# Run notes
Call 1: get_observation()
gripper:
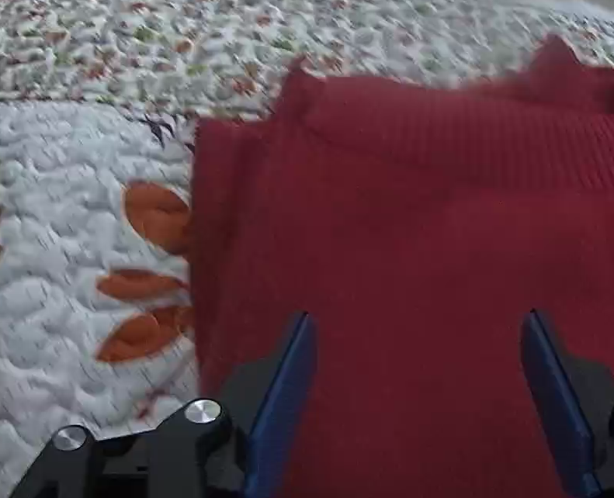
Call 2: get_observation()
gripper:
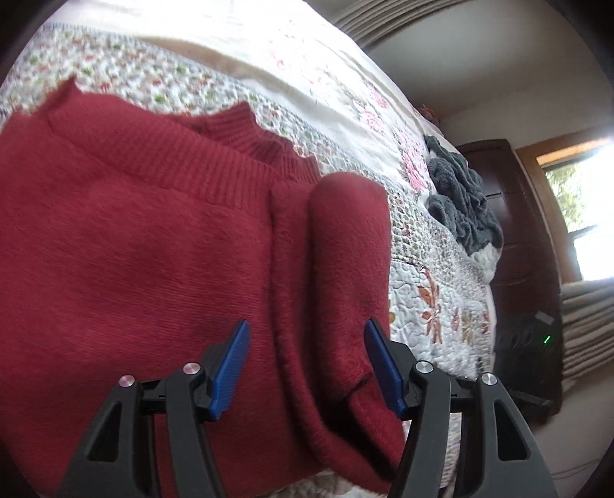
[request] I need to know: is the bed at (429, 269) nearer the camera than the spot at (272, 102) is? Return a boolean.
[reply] false
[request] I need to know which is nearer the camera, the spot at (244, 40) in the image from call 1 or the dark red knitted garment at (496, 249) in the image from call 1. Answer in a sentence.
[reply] Of the spot at (244, 40) in the image from call 1 and the dark red knitted garment at (496, 249) in the image from call 1, the one in front from the camera's view is the dark red knitted garment at (496, 249) in the image from call 1.
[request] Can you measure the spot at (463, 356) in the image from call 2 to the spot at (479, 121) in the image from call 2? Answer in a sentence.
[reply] Between the spot at (463, 356) in the image from call 2 and the spot at (479, 121) in the image from call 2, the distance is 1810mm.
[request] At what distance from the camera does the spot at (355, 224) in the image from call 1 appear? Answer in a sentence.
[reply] The distance between the lens and the spot at (355, 224) in the image from call 1 is 206mm.
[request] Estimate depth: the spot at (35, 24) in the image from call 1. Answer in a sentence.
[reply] Seen from the camera, the spot at (35, 24) in the image from call 1 lies at a depth of 287mm.
